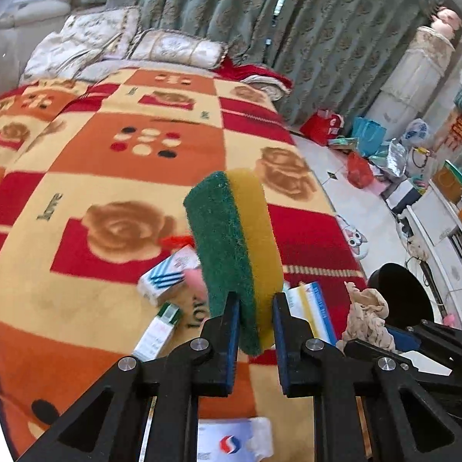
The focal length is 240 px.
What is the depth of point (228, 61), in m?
1.315
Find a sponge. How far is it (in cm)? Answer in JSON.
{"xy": [234, 246], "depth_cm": 10.8}
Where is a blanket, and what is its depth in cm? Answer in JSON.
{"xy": [67, 177], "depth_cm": 28.5}
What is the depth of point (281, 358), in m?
0.076
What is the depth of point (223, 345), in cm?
8.0
